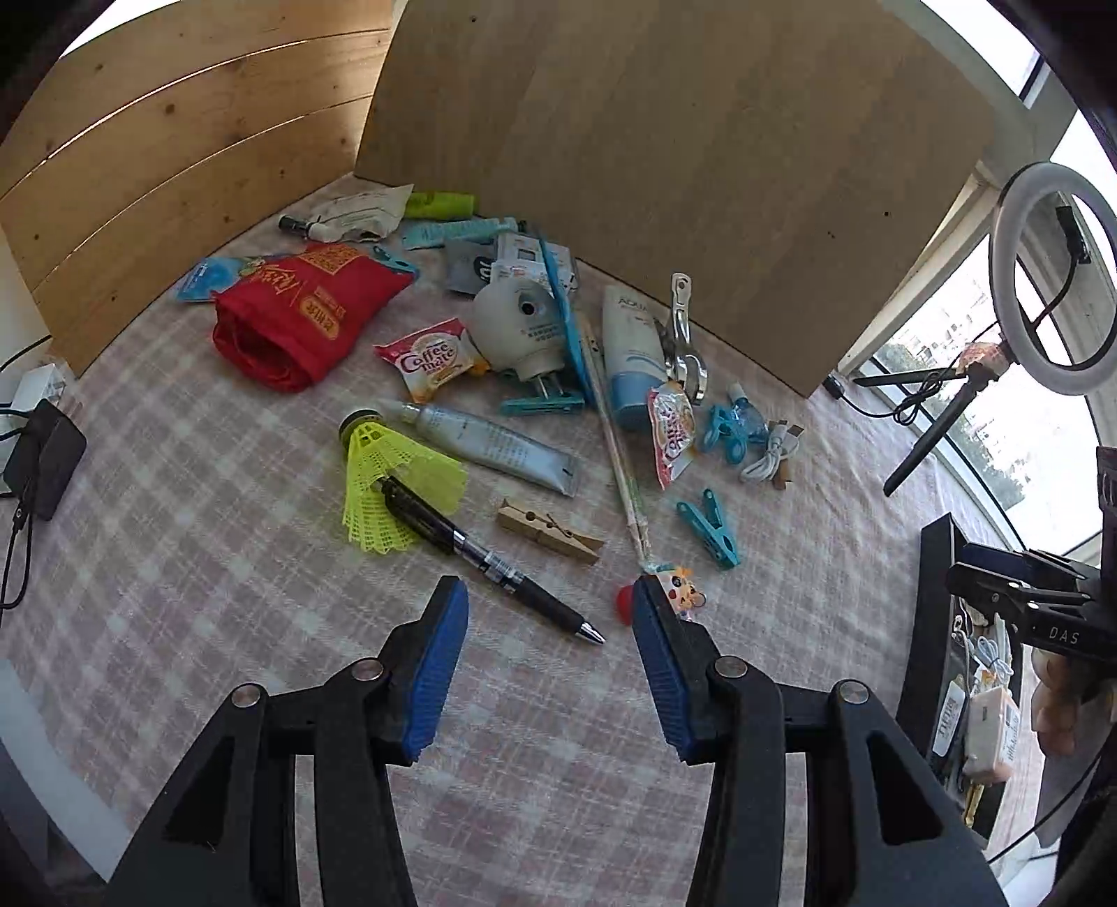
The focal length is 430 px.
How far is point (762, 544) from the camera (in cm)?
27.2
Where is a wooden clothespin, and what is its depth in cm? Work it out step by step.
Location: (517, 518)
Edge pixels: (500, 508), (598, 554)
Size in the image = sqrt((598 - 500)**2 + (554 - 508)**2) = 108 px
Physical size ~ 5.6 cm
Distance from the camera = focal length * physical size / size in the image = 430 * 5.6 / 108 = 22.3 cm
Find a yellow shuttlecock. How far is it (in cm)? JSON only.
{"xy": [378, 451], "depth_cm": 18.8}
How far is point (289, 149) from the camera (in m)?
0.265
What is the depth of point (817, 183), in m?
0.243
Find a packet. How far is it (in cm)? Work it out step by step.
Location: (669, 407)
Edge pixels: (667, 382), (679, 474)
Size in the image = sqrt((679 - 667)**2 + (474 - 382)**2) = 93 px
Physical size ~ 6.0 cm
Distance from the camera = focal length * physical size / size in the image = 430 * 6.0 / 93 = 27.7 cm
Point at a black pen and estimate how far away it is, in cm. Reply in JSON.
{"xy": [409, 508], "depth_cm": 20.3}
